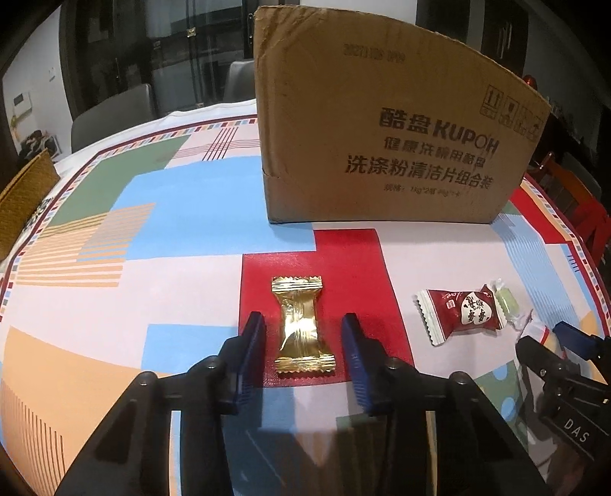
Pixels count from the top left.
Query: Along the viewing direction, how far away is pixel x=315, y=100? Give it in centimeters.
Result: approx. 10 cm
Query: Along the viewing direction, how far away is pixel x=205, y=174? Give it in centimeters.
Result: approx. 23 cm
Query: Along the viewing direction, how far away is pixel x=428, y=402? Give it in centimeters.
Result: approx. 6 cm
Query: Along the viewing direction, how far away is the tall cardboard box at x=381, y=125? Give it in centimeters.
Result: approx. 11 cm
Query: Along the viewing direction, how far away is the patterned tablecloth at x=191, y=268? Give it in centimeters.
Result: approx. 15 cm
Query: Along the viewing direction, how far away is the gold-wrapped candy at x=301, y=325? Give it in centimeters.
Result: approx. 12 cm
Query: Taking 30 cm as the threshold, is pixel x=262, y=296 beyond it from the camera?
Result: no
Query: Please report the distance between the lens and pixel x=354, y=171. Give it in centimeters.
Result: approx. 14 cm
